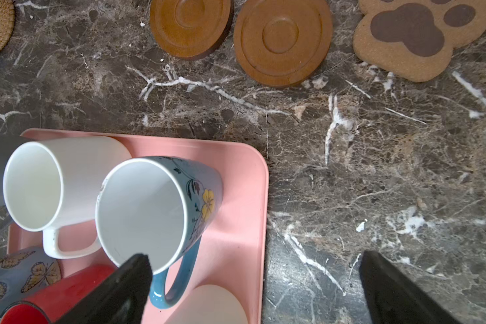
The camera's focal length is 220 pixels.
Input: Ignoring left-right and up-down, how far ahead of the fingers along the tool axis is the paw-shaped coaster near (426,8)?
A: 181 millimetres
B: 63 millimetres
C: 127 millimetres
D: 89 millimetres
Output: A
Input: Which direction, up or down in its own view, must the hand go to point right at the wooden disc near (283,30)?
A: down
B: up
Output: B
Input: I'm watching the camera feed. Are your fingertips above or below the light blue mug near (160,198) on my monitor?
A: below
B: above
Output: A
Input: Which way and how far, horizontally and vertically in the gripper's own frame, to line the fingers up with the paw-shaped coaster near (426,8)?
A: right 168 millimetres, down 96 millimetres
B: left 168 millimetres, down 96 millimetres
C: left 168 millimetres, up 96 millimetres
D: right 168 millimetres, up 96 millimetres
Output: D
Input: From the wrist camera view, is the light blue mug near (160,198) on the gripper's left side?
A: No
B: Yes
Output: B
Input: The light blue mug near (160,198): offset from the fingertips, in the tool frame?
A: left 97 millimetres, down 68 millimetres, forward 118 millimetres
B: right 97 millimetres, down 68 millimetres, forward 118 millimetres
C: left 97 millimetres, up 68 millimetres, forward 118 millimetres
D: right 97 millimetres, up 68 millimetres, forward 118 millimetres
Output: A
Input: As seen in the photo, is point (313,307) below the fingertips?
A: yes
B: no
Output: A
